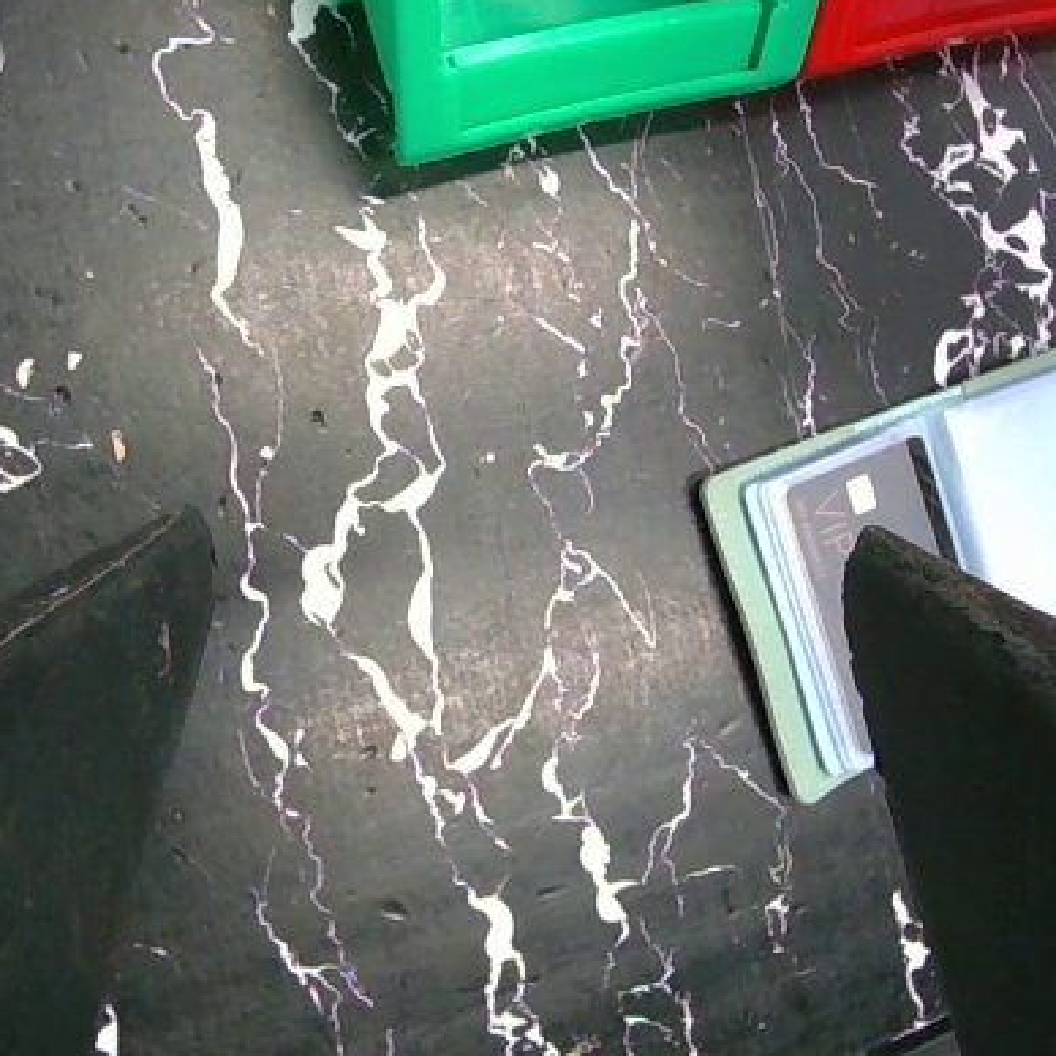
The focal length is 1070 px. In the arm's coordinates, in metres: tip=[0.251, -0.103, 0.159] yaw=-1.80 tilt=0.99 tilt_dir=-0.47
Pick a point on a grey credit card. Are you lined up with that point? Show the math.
Grey credit card: at (885, 491)
Where the gripper would land if lowered straight down: (346, 516)
Gap right in the picture ≈ 0.163 m
Gap up in the picture ≈ 0.008 m
Picture right, in the arm's axes = (cos(yaw), sin(yaw)) = (cos(-1.80), sin(-1.80)) = (-0.227, -0.974)
Picture up, in the arm's axes = (-sin(yaw), cos(yaw)) = (0.974, -0.227)
Move = gap right · picture right + gap up · picture up = 0.163 · (-0.227, -0.974) + 0.008 · (0.974, -0.227) = (-0.029, -0.161) m
Goal = tip + move = (0.251, -0.103) + (-0.029, -0.161) = (0.222, -0.264) m
Distance to move = √((-0.029)² + (-0.161)²) = 0.164 m
Lined up (within 0.02 m)? 0.164 ≥ 0.02, so no
